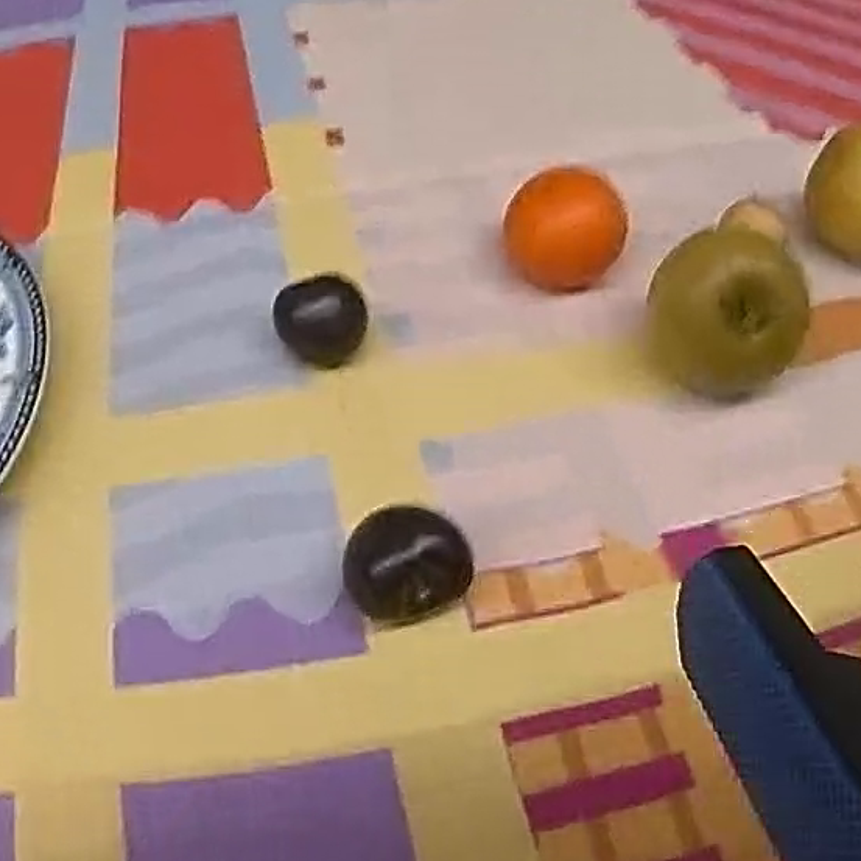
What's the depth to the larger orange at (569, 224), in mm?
292 mm.

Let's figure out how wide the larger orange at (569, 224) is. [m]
0.042 m.

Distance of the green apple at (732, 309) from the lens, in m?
0.249 m.

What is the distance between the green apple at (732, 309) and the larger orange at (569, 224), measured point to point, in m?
0.062 m.

